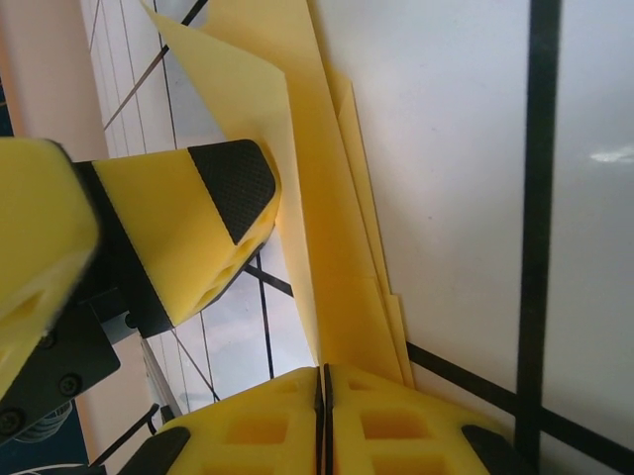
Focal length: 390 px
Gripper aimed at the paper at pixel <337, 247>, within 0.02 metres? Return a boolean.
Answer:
false
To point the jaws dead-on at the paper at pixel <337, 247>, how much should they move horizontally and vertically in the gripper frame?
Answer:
right by 0.003 metres, up by 0.031 metres
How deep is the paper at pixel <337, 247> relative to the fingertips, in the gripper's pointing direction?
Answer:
0.011 metres
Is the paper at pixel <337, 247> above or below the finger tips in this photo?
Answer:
above
